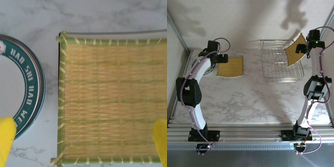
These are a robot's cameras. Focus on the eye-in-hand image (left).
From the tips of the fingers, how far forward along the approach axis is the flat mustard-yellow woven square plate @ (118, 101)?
12.4 cm

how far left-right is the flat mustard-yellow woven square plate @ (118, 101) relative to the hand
5.9 cm right

